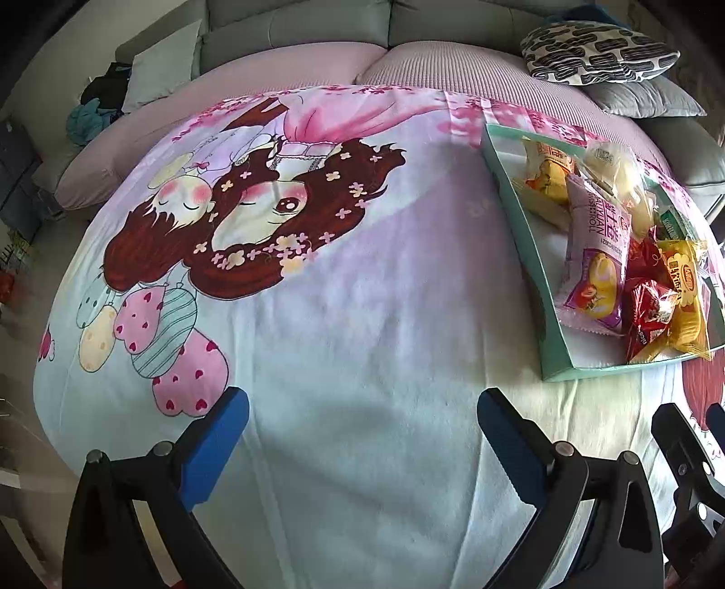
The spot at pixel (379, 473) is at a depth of 0.12 metres.
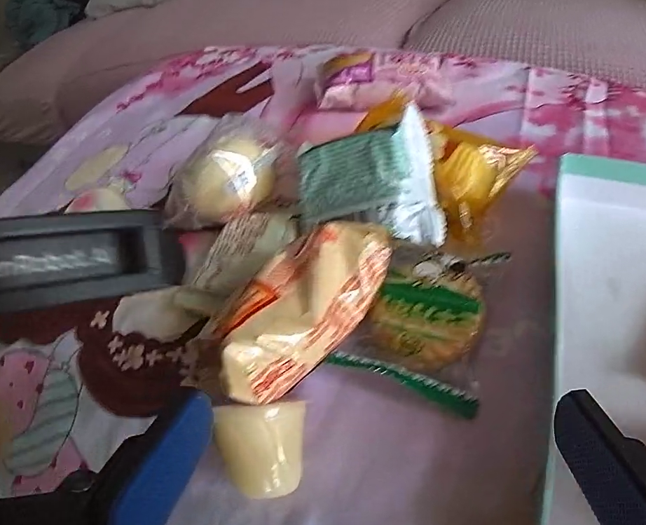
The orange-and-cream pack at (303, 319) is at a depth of 0.15 metres.
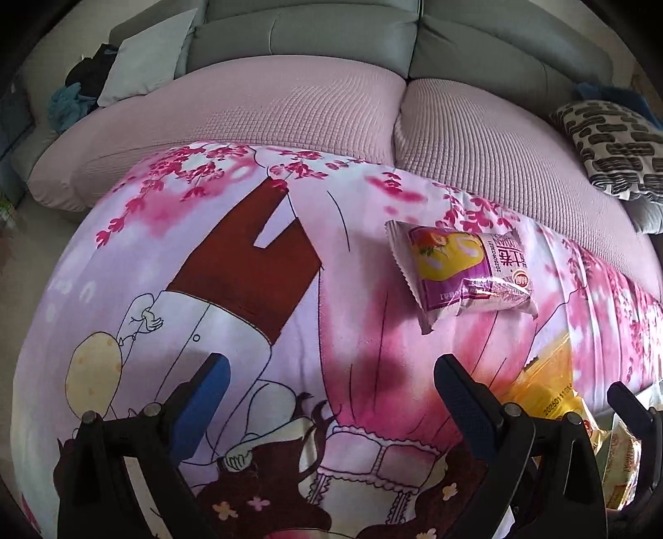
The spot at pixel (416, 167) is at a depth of 0.26 metres.
